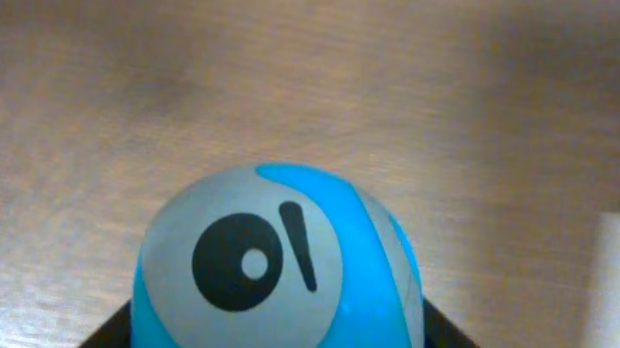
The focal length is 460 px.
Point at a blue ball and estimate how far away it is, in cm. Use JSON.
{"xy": [277, 303], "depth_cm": 6.9}
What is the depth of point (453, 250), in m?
0.18
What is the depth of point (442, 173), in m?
0.17
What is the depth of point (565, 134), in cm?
17.4
